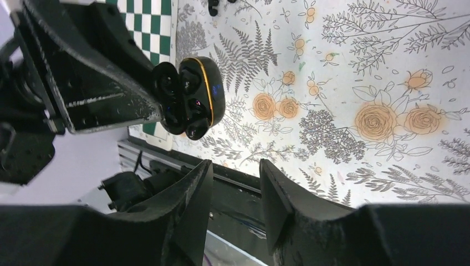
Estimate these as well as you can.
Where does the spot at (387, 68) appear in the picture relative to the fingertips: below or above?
Above.
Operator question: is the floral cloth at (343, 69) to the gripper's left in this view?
No.
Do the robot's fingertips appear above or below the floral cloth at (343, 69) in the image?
Below.
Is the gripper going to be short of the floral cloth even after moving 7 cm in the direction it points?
Yes.
